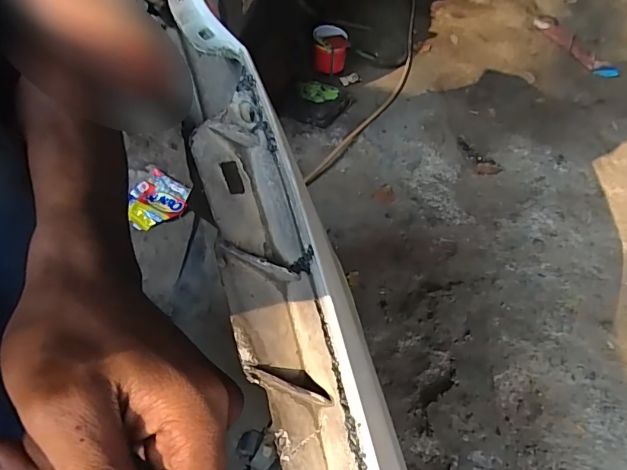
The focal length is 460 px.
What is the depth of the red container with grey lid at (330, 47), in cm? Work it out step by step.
Edges: (330, 24), (330, 76)
True span ≈ 11.1 cm
Span in the image = 76 - 24 = 52 px
Depth = focal length · true span / span in the image = 460 · 11.1 / 52 = 98.2 cm
